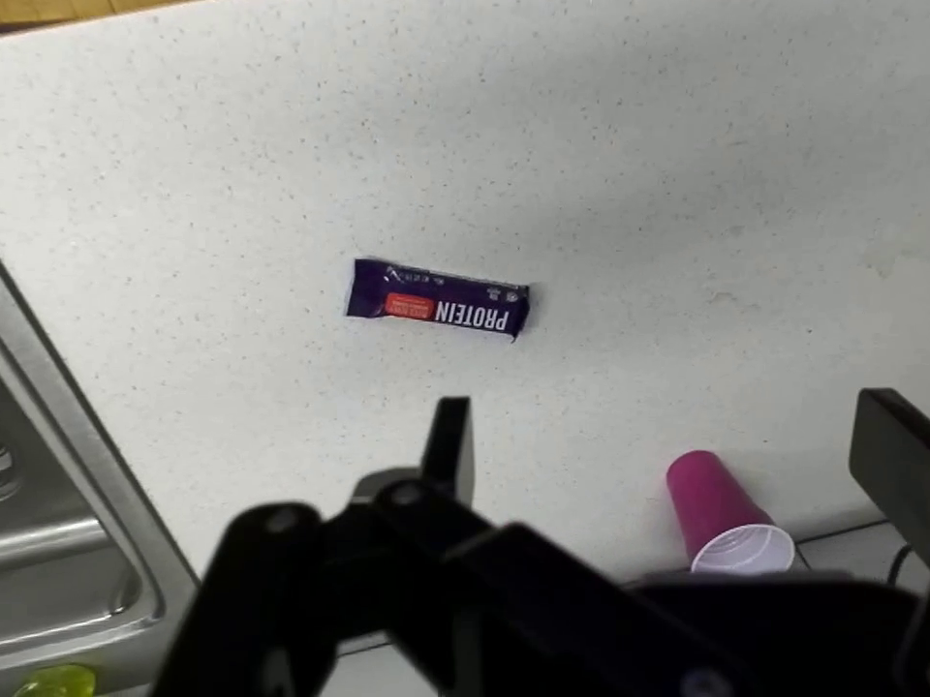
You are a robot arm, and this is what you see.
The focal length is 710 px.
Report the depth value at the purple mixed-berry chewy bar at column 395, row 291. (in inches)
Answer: 21.2 inches
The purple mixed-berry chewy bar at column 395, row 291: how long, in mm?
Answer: 136 millimetres
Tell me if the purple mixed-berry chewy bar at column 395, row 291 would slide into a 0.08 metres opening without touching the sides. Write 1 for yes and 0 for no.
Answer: 1
